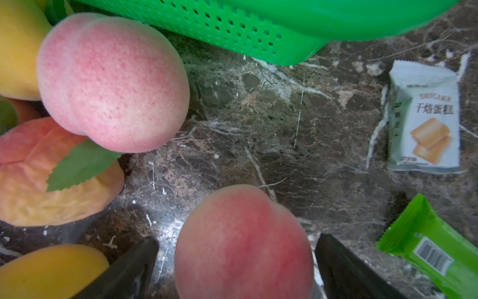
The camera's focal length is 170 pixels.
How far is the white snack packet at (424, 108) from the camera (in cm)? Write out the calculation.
Actual span ≈ 8.4 cm
Opposite edges: (424, 64), (424, 171)
Span in the image = 171 − 64 = 107 px
Depth = focal length × actual span / span in the image = 170 × 8.4 / 107 = 13.3 cm
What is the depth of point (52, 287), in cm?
10.2
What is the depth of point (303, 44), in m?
0.101
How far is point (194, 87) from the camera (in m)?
0.156
